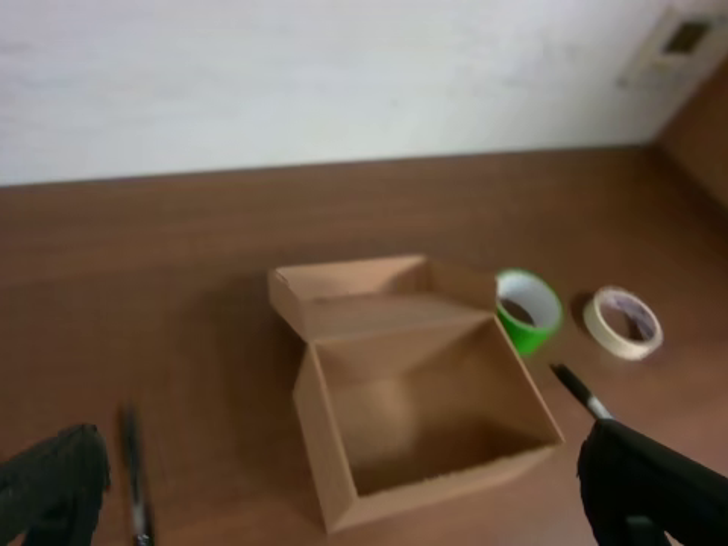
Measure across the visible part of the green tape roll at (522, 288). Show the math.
Real span ≈ 9.6 cm
Edge pixels: (505, 271), (546, 338)
Apparent span = √((546 − 505)² + (338 − 271)²) = 79 px
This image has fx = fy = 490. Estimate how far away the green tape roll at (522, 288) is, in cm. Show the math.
Distance = focal length × real span / apparent span = 490 × 9.6 / 79 = 59.5 cm
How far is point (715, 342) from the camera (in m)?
0.674
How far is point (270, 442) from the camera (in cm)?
45.9
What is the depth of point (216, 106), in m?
0.596
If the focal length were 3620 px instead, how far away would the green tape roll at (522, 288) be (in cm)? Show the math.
Distance = focal length × real span / apparent span = 3620 × 9.6 / 79 = 439.9 cm
